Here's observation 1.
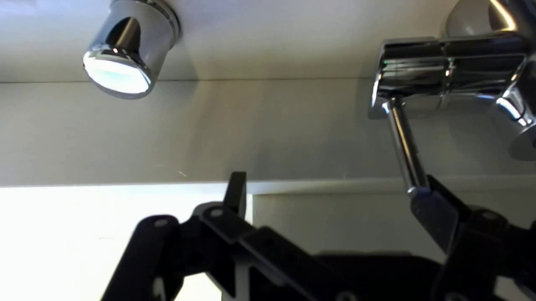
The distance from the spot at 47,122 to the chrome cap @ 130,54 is 11.5 centimetres.
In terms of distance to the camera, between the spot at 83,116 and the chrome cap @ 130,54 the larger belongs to the spot at 83,116.
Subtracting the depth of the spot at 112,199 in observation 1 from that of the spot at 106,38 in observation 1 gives -4.8 centimetres.
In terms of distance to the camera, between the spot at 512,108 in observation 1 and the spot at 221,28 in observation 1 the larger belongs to the spot at 221,28 in observation 1.
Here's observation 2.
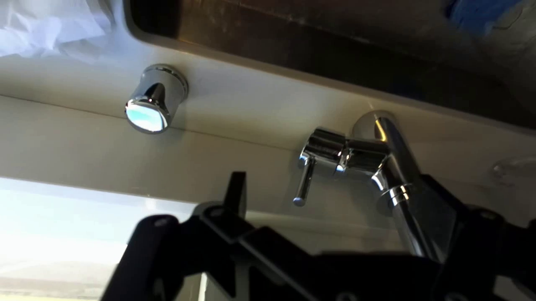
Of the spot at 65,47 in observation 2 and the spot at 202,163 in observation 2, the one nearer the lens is the spot at 65,47 in observation 2.
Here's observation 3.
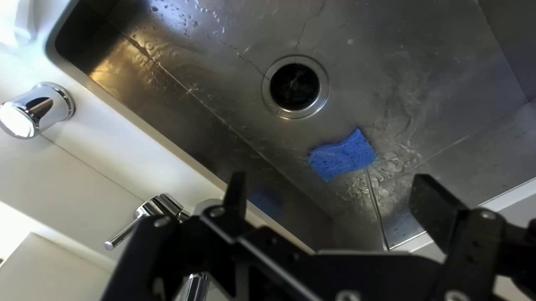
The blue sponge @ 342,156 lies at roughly 58.1 centimetres from the camera.
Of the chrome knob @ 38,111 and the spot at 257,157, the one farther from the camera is the spot at 257,157.
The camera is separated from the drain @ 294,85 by 52.5 centimetres.
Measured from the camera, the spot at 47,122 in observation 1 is 24.3 centimetres away.
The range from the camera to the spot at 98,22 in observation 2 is 25.4 centimetres.
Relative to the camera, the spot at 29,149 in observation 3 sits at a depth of 36.4 centimetres.
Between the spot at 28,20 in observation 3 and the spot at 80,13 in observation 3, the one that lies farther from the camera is the spot at 80,13 in observation 3.
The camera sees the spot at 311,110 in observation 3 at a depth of 54.8 centimetres.
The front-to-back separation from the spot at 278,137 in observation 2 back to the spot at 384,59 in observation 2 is 7.9 centimetres.
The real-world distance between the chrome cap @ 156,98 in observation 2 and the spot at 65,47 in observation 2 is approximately 8.4 centimetres.
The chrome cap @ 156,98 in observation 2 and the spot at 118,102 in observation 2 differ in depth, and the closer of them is the chrome cap @ 156,98 in observation 2.
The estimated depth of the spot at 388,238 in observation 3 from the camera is 56.4 centimetres.
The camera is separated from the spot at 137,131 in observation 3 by 38.3 centimetres.
